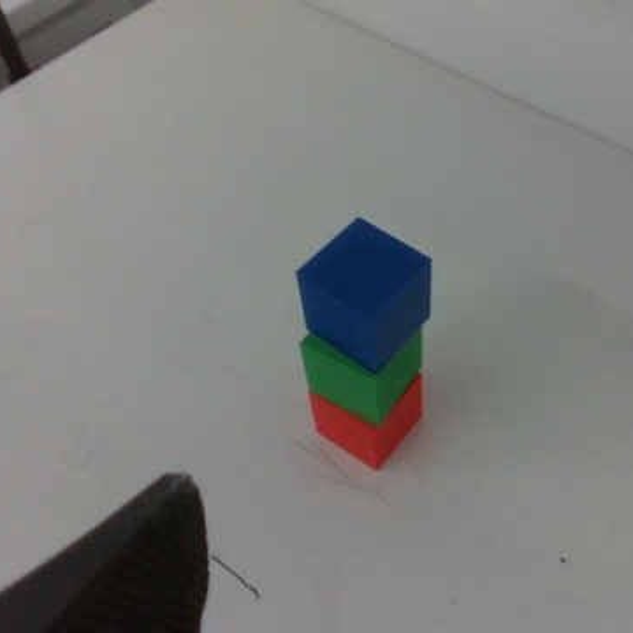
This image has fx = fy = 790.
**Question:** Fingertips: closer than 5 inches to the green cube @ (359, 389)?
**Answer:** no

